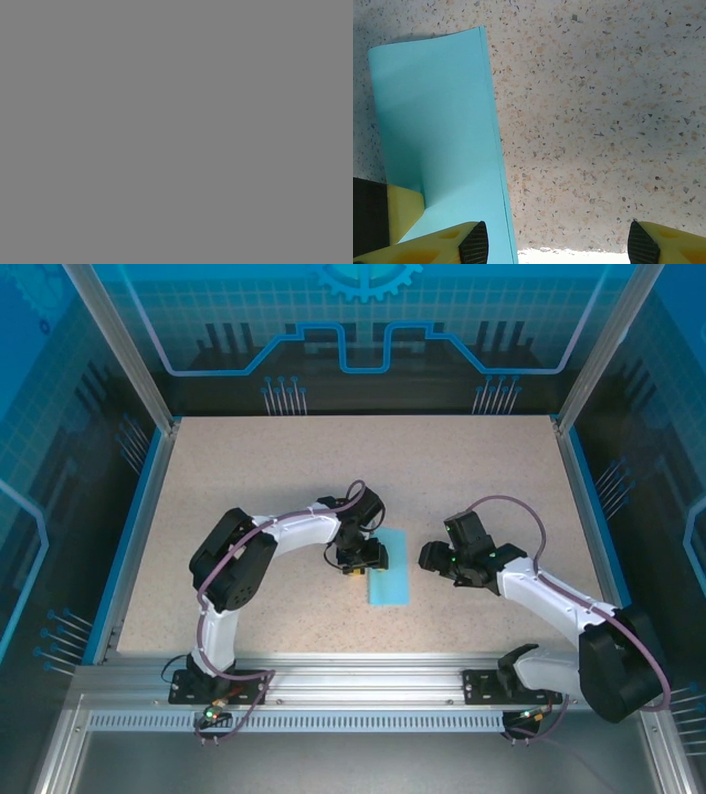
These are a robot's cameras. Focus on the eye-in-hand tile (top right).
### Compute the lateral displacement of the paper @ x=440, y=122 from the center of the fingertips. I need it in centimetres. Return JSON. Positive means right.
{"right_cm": -8.5}

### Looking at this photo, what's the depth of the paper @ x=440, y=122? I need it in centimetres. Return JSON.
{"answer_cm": 19.1}

